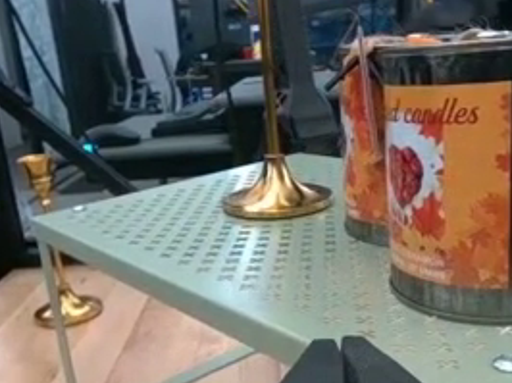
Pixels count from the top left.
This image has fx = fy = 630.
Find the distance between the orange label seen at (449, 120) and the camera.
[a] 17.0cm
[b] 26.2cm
[a]
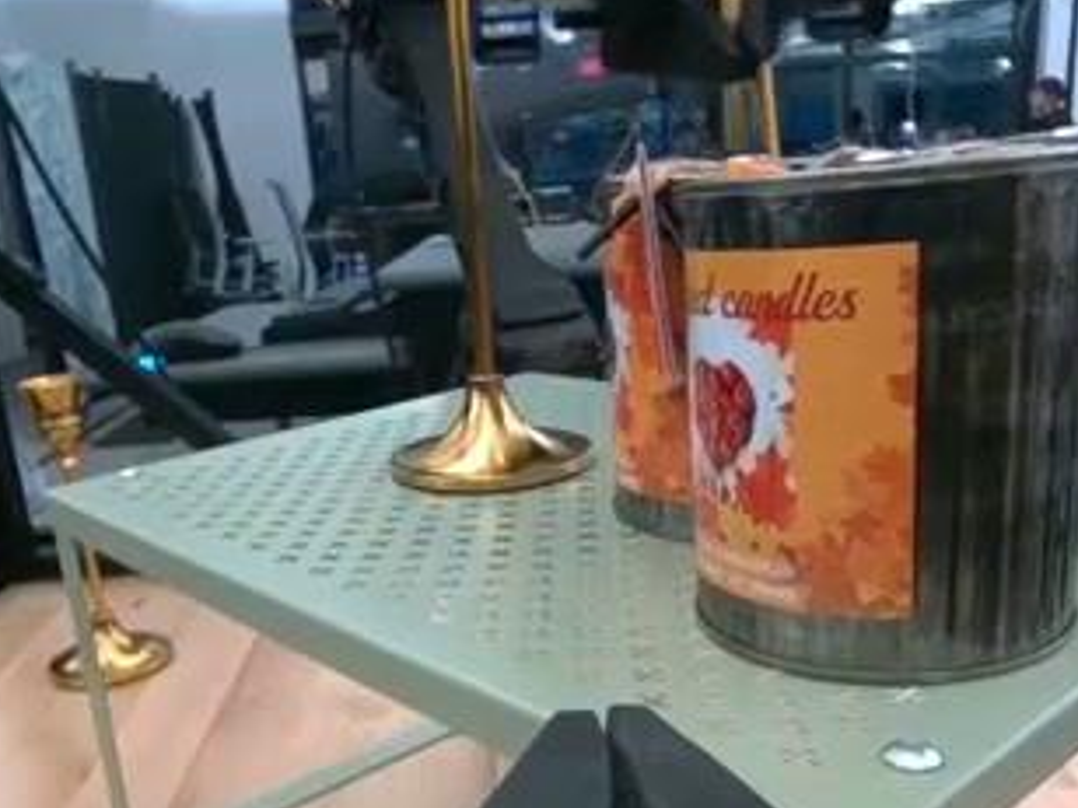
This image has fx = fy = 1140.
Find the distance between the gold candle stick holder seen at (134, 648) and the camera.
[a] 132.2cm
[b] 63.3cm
[b]
